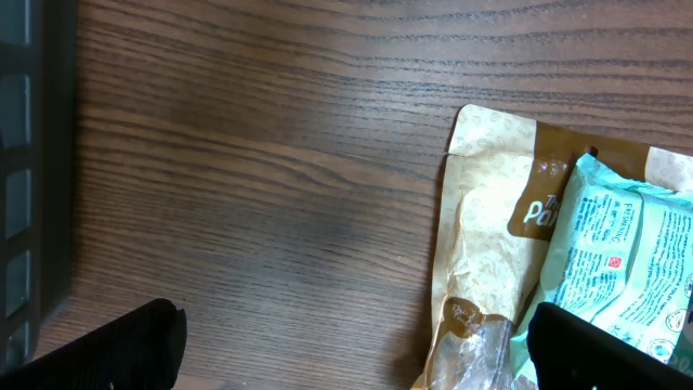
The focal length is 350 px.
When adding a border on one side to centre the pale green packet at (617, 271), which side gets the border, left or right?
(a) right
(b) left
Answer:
(a) right
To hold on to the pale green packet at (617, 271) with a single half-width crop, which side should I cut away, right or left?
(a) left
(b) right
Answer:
(a) left
